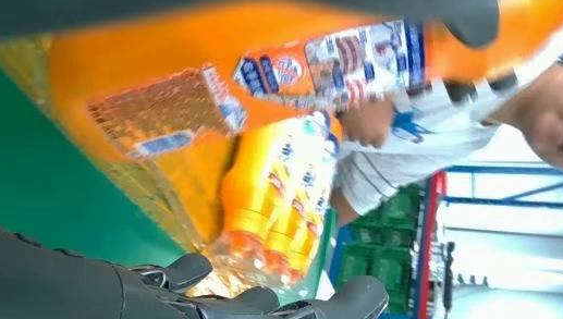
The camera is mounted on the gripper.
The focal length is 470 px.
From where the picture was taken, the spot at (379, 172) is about forty-one inches away.
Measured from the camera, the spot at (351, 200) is forty-one inches away.
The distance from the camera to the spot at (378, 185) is forty-one inches.
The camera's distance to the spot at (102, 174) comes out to fifteen inches.
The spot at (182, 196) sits eighteen inches from the camera.
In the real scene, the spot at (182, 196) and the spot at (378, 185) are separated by twenty-six inches, point to point.
